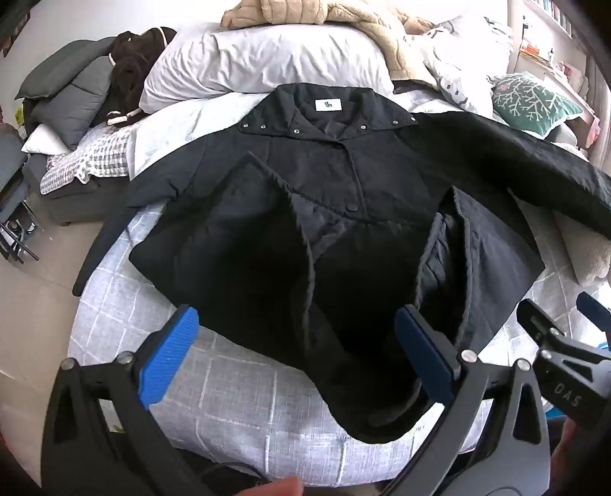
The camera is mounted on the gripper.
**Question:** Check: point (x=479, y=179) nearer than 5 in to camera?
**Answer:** no

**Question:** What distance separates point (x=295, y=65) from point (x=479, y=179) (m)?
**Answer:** Roughly 0.510 m in a straight line.

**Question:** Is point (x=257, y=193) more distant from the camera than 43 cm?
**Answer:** no

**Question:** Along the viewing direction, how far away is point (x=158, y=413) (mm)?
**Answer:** Around 185 mm.

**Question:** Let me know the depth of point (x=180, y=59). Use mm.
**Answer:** Approximately 499 mm.

